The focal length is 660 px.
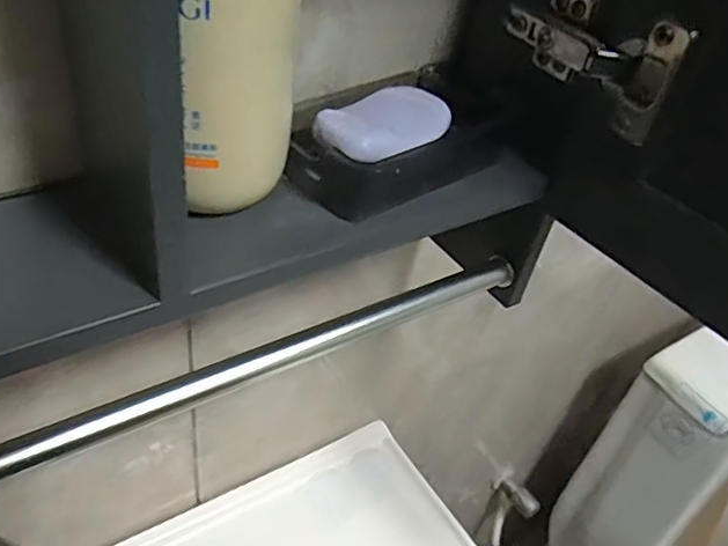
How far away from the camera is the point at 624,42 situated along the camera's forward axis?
347 millimetres

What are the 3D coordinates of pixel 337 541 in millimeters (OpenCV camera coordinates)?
(-27, 267, 651)

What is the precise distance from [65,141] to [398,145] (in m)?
0.174

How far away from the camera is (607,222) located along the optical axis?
1.274 feet

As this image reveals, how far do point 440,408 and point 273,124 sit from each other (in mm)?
579

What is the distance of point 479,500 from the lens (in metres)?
1.341

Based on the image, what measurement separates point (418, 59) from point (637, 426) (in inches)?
29.53

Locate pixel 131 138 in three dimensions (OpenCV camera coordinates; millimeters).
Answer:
(-113, -66, 314)

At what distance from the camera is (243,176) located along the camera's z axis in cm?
31.8

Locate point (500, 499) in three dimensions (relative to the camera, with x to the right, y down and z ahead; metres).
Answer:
(0.239, 0.398, 1.174)

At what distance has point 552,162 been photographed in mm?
403

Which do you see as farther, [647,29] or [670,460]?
[670,460]

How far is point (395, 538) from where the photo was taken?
0.653 meters

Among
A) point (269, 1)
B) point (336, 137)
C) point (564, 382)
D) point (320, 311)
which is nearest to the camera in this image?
point (269, 1)

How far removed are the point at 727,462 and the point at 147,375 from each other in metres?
0.768

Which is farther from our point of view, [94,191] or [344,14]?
[344,14]

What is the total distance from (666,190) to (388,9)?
19.1 centimetres

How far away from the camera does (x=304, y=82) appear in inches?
15.80

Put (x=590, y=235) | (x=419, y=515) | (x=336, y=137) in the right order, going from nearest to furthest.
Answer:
(x=336, y=137) < (x=590, y=235) < (x=419, y=515)

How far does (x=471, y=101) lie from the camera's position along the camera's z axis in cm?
43.1

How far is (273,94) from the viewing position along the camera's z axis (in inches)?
12.21

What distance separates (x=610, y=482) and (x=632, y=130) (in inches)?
33.54

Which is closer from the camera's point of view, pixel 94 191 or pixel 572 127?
pixel 94 191
